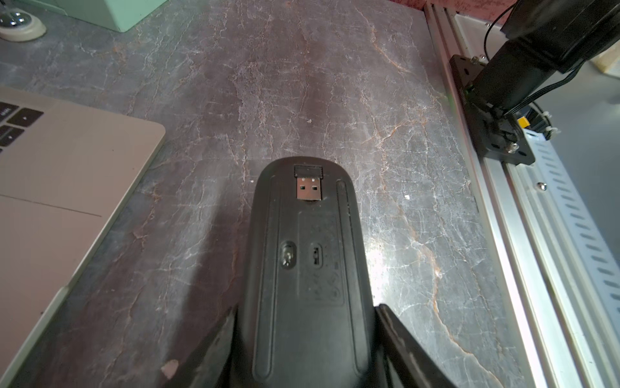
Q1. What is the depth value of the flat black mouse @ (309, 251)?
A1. 3.5 inches

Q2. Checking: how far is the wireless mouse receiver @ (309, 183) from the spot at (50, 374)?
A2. 6.5 inches

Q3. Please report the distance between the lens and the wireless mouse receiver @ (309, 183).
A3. 4.3 inches

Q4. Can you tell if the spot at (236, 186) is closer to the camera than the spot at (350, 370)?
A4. no

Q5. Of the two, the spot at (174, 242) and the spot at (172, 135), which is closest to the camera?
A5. the spot at (174, 242)

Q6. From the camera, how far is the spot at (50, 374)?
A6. 4.5 inches

